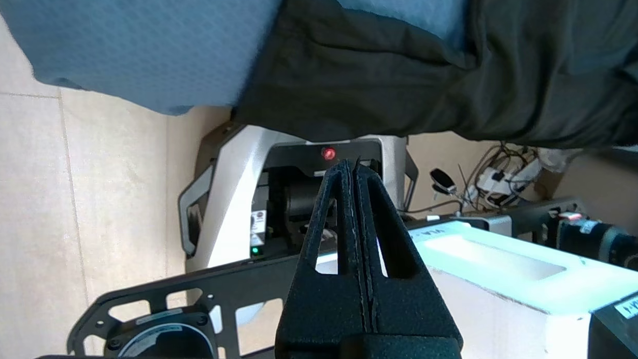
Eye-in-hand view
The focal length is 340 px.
Where along the depth axis is the spot at (292, 220), counting from the camera? Answer: Relative to the camera, the spot at (292, 220) sits at a depth of 81.6 cm.
distance camera the spot at (215, 180) Answer: The photo places the spot at (215, 180) at a depth of 69.7 cm.
Find the distance between the spot at (292, 220) and the spot at (188, 99). Answer: As the crow flies, the spot at (292, 220) to the spot at (188, 99) is 54.6 cm.
distance camera the spot at (415, 41) Answer: The photo places the spot at (415, 41) at a depth of 28.0 cm.
Depth reading at the spot at (414, 34)? Answer: Along the camera's viewing axis, the spot at (414, 34) is 27.6 cm out.
Tell me the distance from the viewpoint to the spot at (188, 99). Answer: The z-distance from the camera to the spot at (188, 99) is 30.0 cm.
